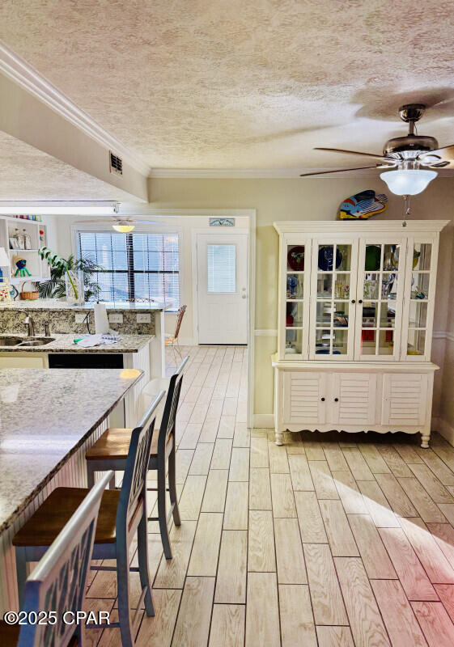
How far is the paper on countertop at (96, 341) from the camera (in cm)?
376.4
